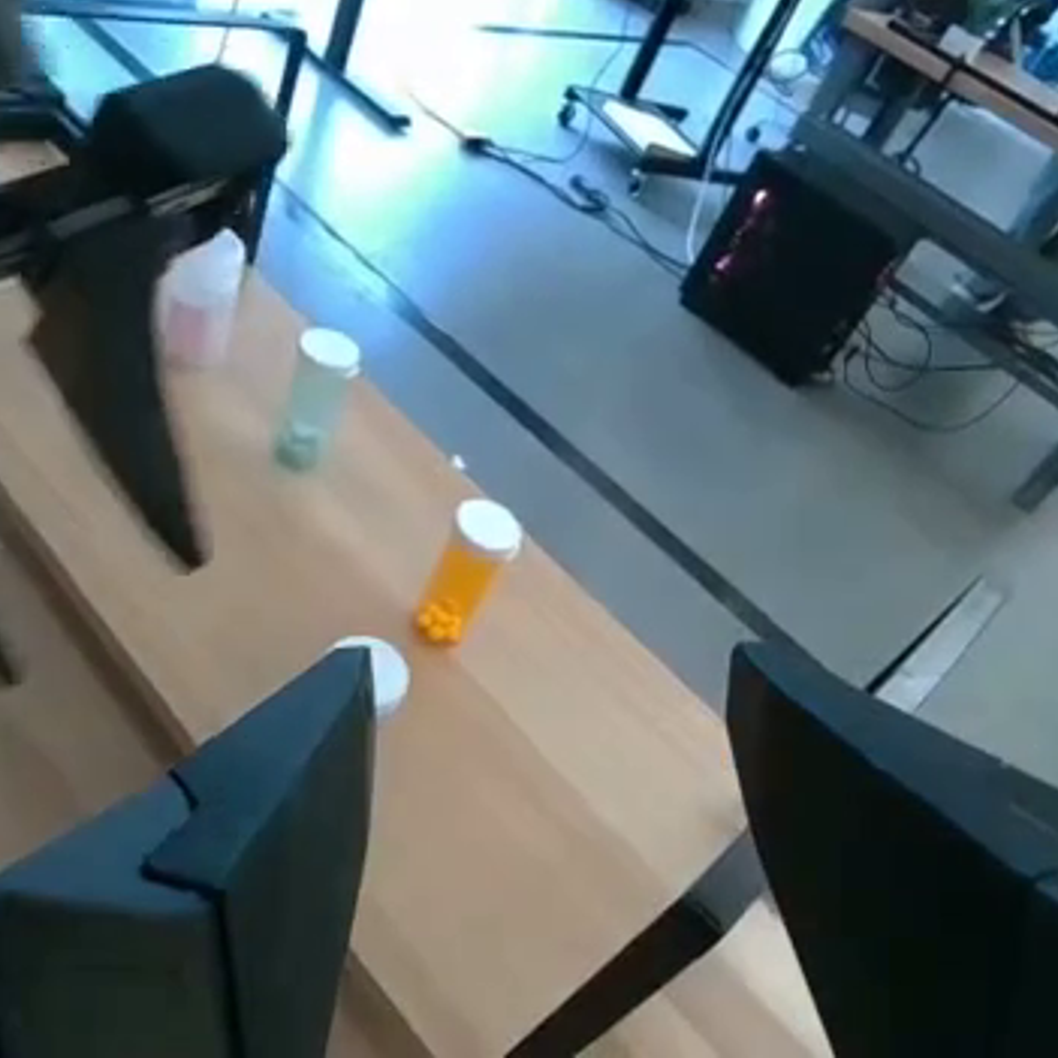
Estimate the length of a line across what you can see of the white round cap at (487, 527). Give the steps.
Real size: about 2.7 cm
Opposite edges: (456, 512), (520, 544)
Apparent size = sqrt((520 - 456)^2 + (544 - 512)^2) = 72 px
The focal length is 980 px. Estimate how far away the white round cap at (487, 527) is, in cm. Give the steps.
Distance from the camera = focal length * real size / apparent size = 980 * 2.7 / 72 = 36.8 cm
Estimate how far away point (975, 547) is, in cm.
258.0
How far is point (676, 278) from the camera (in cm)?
319.5
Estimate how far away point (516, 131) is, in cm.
355.9
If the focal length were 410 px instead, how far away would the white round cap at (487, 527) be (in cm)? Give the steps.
Distance from the camera = focal length * real size / apparent size = 410 * 2.7 / 72 = 15.4 cm
